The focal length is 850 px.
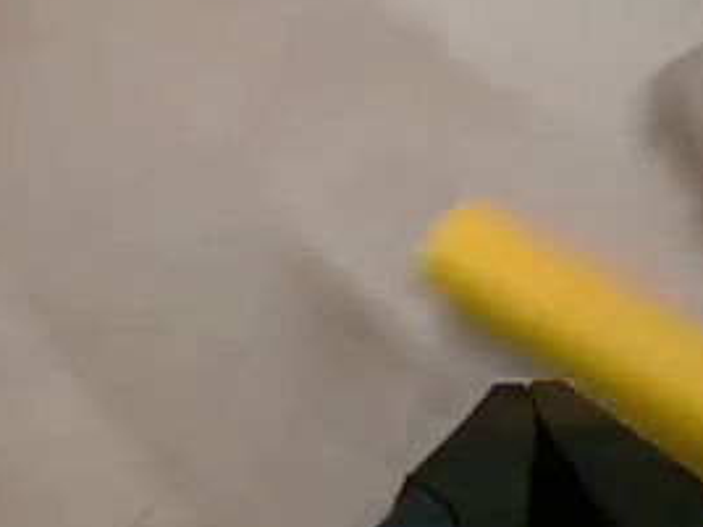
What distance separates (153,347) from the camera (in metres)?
0.166

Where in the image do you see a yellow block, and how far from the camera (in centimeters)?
[664, 368], 12.5 centimeters

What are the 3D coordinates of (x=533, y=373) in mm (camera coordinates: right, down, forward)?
(32, 19, 145)

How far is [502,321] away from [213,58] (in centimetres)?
8.6

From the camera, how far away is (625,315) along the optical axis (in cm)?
13.0

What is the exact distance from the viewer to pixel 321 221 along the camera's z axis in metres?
0.164

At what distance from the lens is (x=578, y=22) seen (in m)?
0.163

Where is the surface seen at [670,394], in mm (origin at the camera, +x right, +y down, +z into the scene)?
(49, 20, 124)

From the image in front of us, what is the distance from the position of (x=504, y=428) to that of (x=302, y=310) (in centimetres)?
7.8

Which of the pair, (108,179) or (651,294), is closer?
(651,294)

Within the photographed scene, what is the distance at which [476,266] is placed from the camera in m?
0.139

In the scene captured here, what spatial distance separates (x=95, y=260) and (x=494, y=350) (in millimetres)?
81

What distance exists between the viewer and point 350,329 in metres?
0.157

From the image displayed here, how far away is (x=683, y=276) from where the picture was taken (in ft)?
0.469

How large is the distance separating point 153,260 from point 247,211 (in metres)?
0.021

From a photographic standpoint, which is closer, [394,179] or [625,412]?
[625,412]

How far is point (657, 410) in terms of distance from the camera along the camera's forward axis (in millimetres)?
126

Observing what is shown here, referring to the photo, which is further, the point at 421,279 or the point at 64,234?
the point at 64,234
